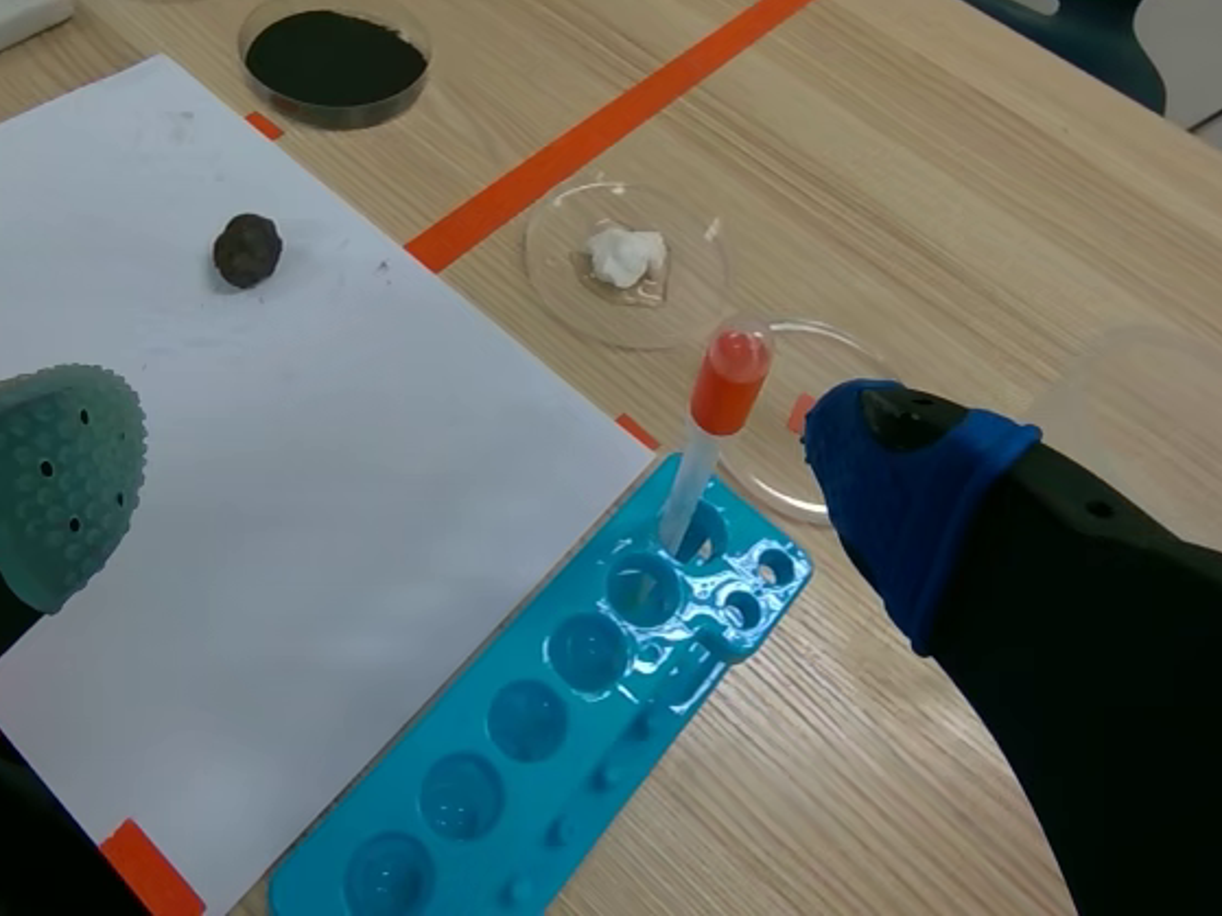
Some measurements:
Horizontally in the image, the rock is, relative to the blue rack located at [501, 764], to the left.
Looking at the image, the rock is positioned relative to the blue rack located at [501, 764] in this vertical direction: up.
